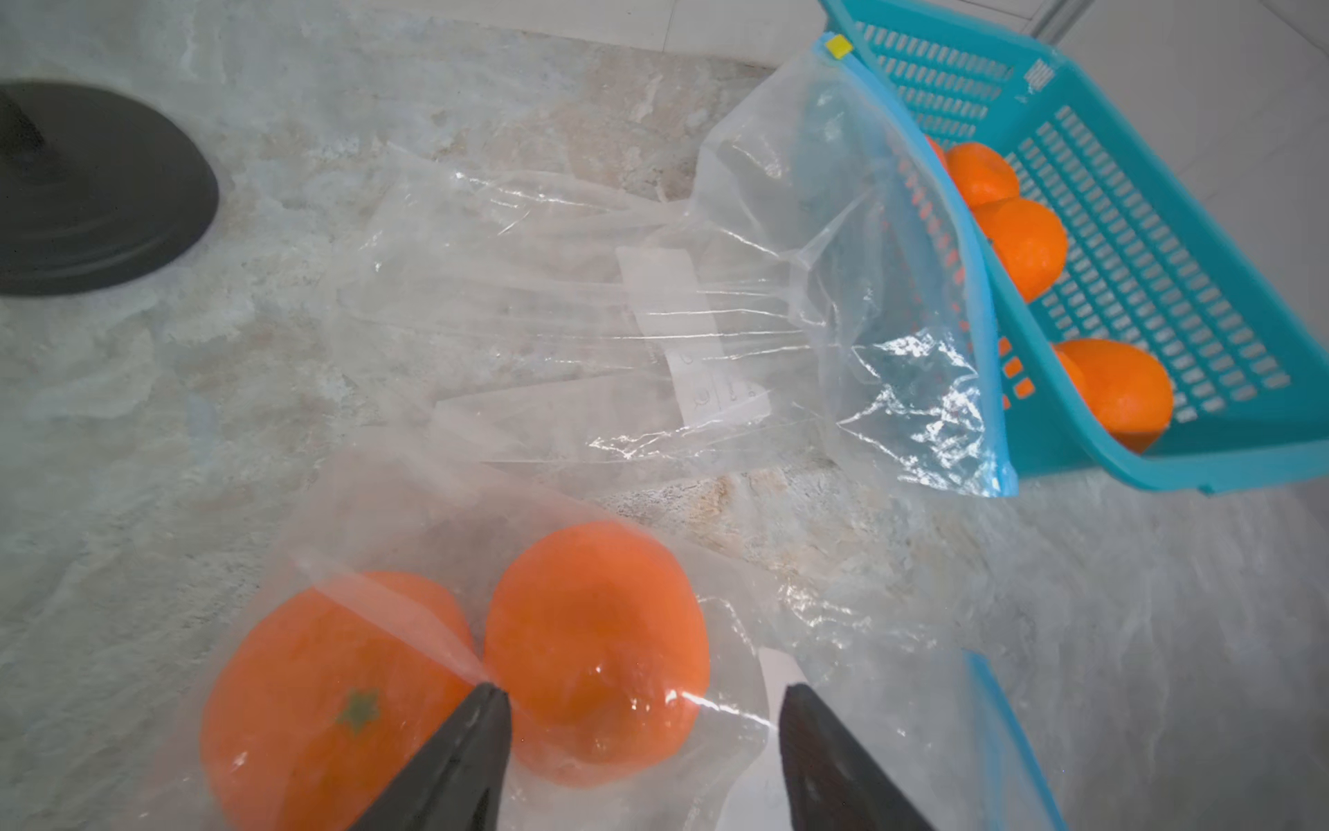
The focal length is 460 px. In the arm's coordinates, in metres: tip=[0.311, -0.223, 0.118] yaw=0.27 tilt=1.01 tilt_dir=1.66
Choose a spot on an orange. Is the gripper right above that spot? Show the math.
Orange: at (620, 694)
Spot straight below the gripper: (604, 694)
Gap right in the picture ~ 0.004 m
Gap up in the picture ~ 0.000 m
Picture right, in the arm's axes = (cos(yaw), sin(yaw)) = (cos(0.27), sin(0.27)) = (0.964, 0.267)
Picture up, in the arm's axes = (-sin(yaw), cos(yaw)) = (-0.267, 0.964)
Move = gap right * picture right + gap up * picture up = 0.004 * (0.964, 0.267) + 0.000 * (-0.267, 0.964) = (0.004, 0.001) m
Target = tip + move = (0.311, -0.223) + (0.004, 0.001) = (0.315, -0.222) m
Distance to move = sqrt(0.004**2 + 0.001**2) = 0.004 m
Lined up (within 0.02 m)? 0.004 < 0.02, so yes
